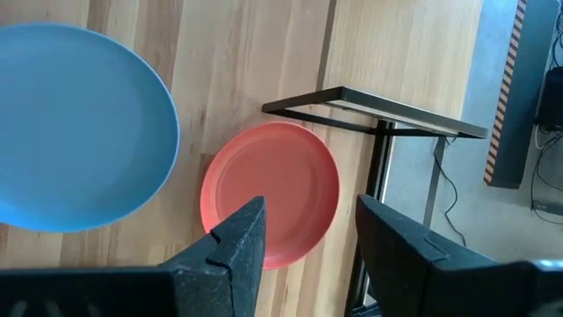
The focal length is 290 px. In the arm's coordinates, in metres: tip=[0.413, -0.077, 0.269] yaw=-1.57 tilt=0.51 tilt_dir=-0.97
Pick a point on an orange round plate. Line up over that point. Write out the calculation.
Orange round plate: pixel (274, 190)
Where the gripper would land: (203, 157)
Error right in the image: about 0.095 m
Error up in the image: about -0.049 m
Image right, in the arm's axes = (cos(yaw), sin(yaw)) = (cos(-1.57), sin(-1.57)) = (0.001, -1.000)
Image up, in the arm's axes = (-sin(yaw), cos(yaw)) = (1.000, 0.001)
Move = error right * image right + error up * image up = 0.095 * (0.001, -1.000) + (-0.049) * (1.000, 0.001) = (-0.049, -0.095) m
Target = tip + move = (0.413, -0.077) + (-0.049, -0.095) = (0.364, -0.172) m
Length of the move = sqrt((-0.049)^2 + (-0.095)^2) = 0.107 m
Lined up already (within 0.02 m)? 0.107 >= 0.02, so no
